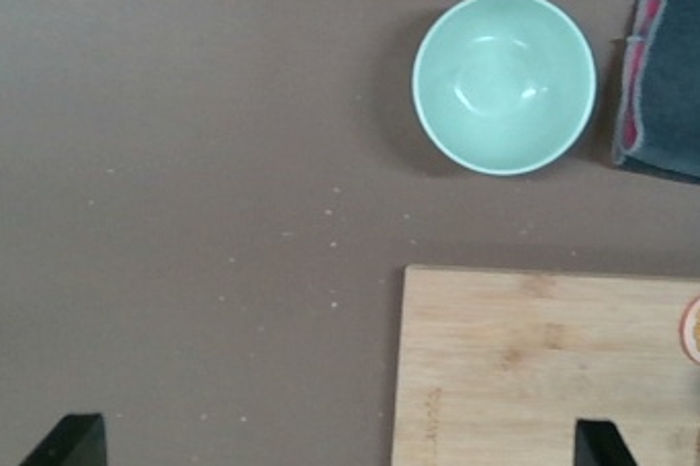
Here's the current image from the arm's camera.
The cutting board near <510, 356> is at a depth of 0.57 metres.
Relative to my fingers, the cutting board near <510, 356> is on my right.
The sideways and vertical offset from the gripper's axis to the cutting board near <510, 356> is 0.09 metres right and 0.14 metres down.
